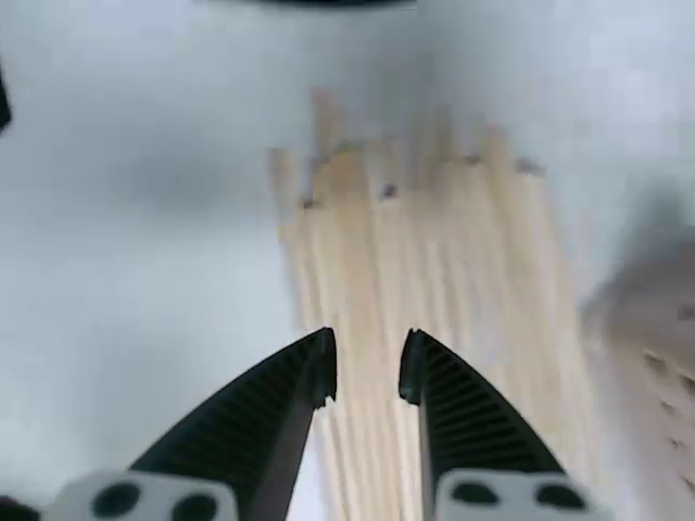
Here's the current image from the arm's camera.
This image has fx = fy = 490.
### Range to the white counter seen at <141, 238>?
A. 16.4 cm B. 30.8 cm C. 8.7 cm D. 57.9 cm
A. 16.4 cm

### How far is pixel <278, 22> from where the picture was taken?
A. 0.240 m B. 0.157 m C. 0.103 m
B. 0.157 m

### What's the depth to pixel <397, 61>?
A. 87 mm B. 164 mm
B. 164 mm

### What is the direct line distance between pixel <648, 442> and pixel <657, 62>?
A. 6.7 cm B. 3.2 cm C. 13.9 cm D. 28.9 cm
C. 13.9 cm

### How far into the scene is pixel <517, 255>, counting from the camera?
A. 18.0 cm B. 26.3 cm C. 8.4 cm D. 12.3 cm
A. 18.0 cm

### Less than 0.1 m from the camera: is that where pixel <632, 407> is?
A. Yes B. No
B. No

